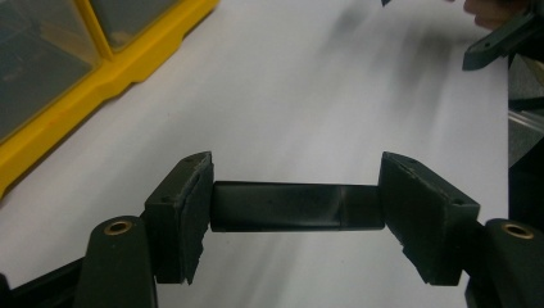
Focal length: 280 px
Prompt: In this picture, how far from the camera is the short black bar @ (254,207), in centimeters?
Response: 8.3 centimeters

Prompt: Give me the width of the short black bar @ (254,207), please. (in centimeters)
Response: 1.4 centimeters

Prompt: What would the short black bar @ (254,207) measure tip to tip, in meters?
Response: 0.050 meters

